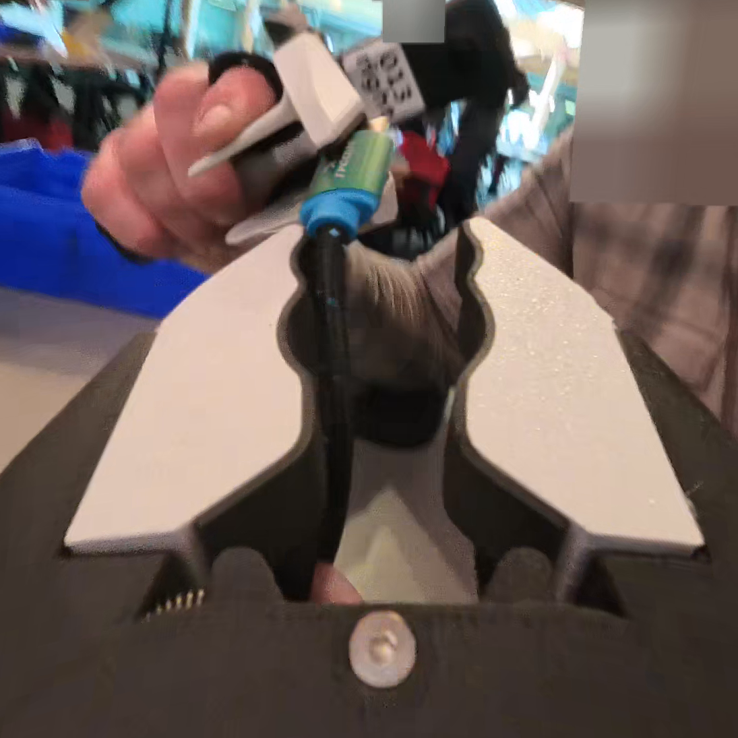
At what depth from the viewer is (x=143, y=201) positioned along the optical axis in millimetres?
206

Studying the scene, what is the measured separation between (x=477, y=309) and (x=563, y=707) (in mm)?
60

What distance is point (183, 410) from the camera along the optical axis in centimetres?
8.1

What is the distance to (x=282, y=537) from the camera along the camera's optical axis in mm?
78

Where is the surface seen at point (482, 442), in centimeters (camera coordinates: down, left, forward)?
(0.9, -1.5, 7.5)

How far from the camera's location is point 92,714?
5.2 cm

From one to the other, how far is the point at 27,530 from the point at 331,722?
0.136 ft

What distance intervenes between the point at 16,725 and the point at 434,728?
0.034 m

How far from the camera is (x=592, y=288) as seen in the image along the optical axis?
389mm

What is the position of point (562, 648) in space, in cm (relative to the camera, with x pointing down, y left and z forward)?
(2.4, -1.8, 5.4)

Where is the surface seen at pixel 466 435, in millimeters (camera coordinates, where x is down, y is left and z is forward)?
(8, -13, 76)

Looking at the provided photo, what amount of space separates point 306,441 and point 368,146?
78 millimetres

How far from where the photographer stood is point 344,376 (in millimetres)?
114

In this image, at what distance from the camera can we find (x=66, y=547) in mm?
67

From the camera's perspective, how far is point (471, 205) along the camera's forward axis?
106.97 inches

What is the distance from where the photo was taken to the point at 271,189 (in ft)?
0.663
